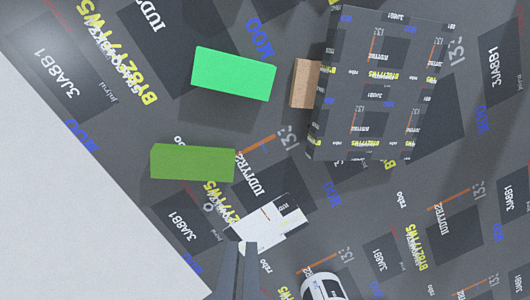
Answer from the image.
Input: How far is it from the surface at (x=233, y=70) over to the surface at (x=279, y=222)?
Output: 17.6 centimetres.
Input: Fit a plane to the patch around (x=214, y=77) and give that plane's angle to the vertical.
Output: 90°.
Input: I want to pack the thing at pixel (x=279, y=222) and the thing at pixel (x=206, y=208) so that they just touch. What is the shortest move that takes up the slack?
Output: 3.1 centimetres.
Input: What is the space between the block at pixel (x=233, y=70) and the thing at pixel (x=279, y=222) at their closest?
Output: 10.8 centimetres.
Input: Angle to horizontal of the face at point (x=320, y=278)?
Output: 90°.
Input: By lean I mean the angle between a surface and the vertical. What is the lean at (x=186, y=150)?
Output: 0°.
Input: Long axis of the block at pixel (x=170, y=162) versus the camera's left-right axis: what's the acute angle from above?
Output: 8°.
